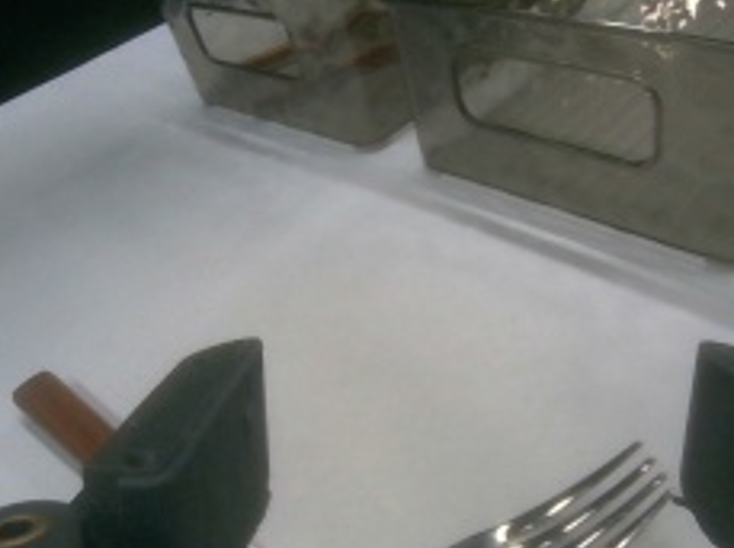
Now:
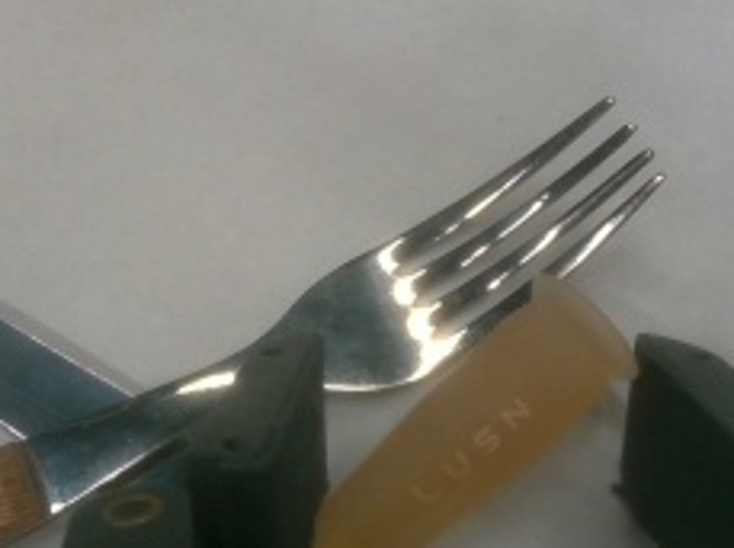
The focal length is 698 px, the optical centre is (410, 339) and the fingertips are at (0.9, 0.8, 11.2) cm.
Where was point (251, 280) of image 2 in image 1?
[411, 540]
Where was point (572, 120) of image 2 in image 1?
[616, 454]
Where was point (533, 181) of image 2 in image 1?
[588, 495]
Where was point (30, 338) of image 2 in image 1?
out of view
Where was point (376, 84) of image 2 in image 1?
[500, 426]
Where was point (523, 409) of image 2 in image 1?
out of view
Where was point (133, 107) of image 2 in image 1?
[350, 431]
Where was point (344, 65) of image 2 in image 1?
[481, 414]
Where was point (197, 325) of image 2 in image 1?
out of view
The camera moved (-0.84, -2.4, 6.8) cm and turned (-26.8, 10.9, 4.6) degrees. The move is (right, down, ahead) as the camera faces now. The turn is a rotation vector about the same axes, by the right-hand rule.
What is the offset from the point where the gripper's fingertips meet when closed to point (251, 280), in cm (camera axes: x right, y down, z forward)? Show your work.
Match in image 1: (411, 540)
Lens distortion: small
Without the rotation = (411, 540) rotated by (26.8, -10.9, -4.6) degrees = (279, 211)
Shift in y = 211 - 280 = -69 px
Pixels from centre = 211 - 339 = -128 px
Depth = (focal length * move down - pixels from centre * move ahead) / shift = (698 * (-2.4) - (-128) * 6.8) / (-69) = (-1675.2 - (-870.4)) / (-69) = -804.8 / (-69) = 11.7 cm
Right of the camera = (x - centre x) * depth / focal length = (251 - 410) * 11.7 / 698 = -2.7 cm
Down from the camera = (y - centre y) * depth / focal length = (280 - 339) * 11.7 / 698 = -1.0 cm
Offset = (right, down, depth) - fingertips = (-2.7, -1.0, 11.7) - (0.9, 0.8, 11.2) = (-3.6, -1.8, 0.5) cm
Is that point where the fingertips would close? maybe
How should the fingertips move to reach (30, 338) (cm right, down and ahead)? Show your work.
Match in image 1: out of view, so can't triangulate
Estimated depth ≈ 12.0 cm
Right of the camera = (x - centre x) * depth / focal length = (30 - 410) * 12.0 / 698 = -6.5 cm
Down from the camera = (y - centre y) * depth / focal length = (338 - 339) * 12.0 / 698 = 0.0 cm
Offset = (right, down, depth) - fingertips = (-6.5, 0.0, 12.0) - (0.9, 0.8, 11.2) = (-7.4, -0.8, 0.8) cm
Is that point where the fingertips would close? no
